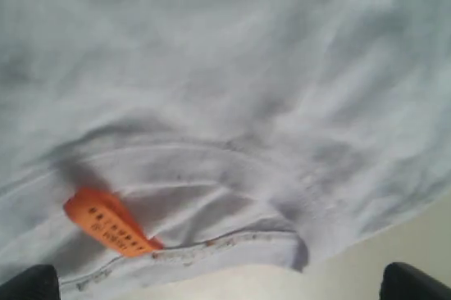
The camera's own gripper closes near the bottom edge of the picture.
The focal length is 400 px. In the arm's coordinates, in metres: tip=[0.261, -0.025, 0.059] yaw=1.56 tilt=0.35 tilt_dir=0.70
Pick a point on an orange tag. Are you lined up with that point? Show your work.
Orange tag: pixel (108, 222)
Spot straight below the gripper: (184, 169)
Gap right in the image ~ -0.033 m
Gap up in the image ~ -0.015 m
Image right, in the arm's axes = (cos(yaw), sin(yaw)) = (cos(1.56), sin(1.56)) = (0.011, 1.000)
Image up, in the arm's axes = (-sin(yaw), cos(yaw)) = (-1.000, 0.011)
Move = gap right * image right + gap up * image up = -0.033 * (0.011, 1.000) + (-0.015) * (-1.000, 0.011) = (0.015, -0.033) m
Goal = tip + move = (0.261, -0.025) + (0.015, -0.033) = (0.276, -0.058) m
Length of the move = sqrt(0.015**2 + (-0.033)**2) = 0.036 m
Lined up (within 0.02 m)? 0.036 >= 0.02, so no
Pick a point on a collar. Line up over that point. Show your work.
Collar: pixel (203, 250)
Spot straight below the gripper: (184, 169)
Gap right in the image ~ 0.009 m
Gap up in the image ~ -0.047 m
Image right, in the arm's axes = (cos(yaw), sin(yaw)) = (cos(1.56), sin(1.56)) = (0.011, 1.000)
Image up, in the arm's axes = (-sin(yaw), cos(yaw)) = (-1.000, 0.011)
Move = gap right * image right + gap up * image up = 0.009 * (0.011, 1.000) + (-0.047) * (-1.000, 0.011) = (0.047, 0.008) m
Goal = tip + move = (0.261, -0.025) + (0.047, 0.008) = (0.308, -0.017) m
Length of the move = sqrt(0.047**2 + 0.008**2) = 0.048 m
Lined up already (within 0.02 m)? 0.048 >= 0.02, so no
